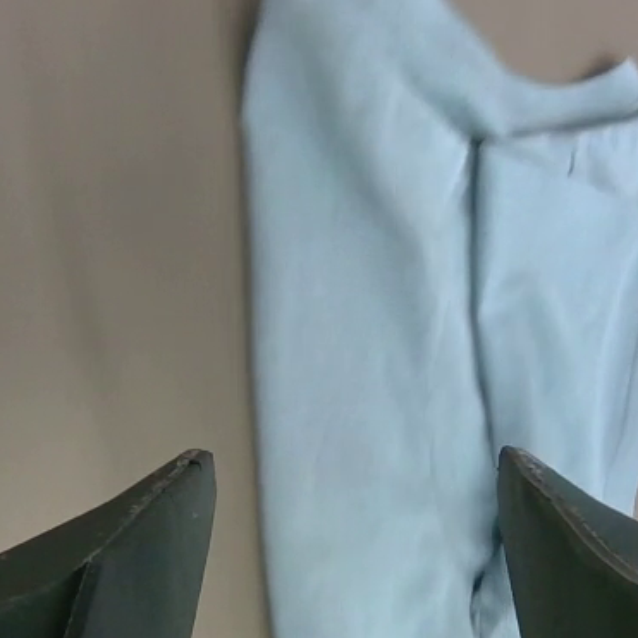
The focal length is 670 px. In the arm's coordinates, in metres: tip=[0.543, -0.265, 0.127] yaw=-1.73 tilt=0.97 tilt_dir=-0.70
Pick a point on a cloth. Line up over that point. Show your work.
Cloth: pixel (472, 236)
Where the gripper would land: (184, 417)
Gap right in the picture ≈ 0.121 m
Gap up in the picture ≈ 0.067 m
Picture right, in the arm's axes = (cos(yaw), sin(yaw)) = (cos(-1.73), sin(-1.73)) = (-0.159, -0.987)
Picture up, in the arm's axes = (-sin(yaw), cos(yaw)) = (0.987, -0.159)
Move = gap right · picture right + gap up · picture up = 0.121 · (-0.159, -0.987) + 0.067 · (0.987, -0.159) = (0.047, -0.130) m
New position = tip + move = (0.543, -0.265) + (0.047, -0.130) = (0.590, -0.395) m
Length of the move = √(0.047² + (-0.130)²) = 0.138 m
Lined up to begin with (within 0.02 m)? 0.138 ≥ 0.02, so no
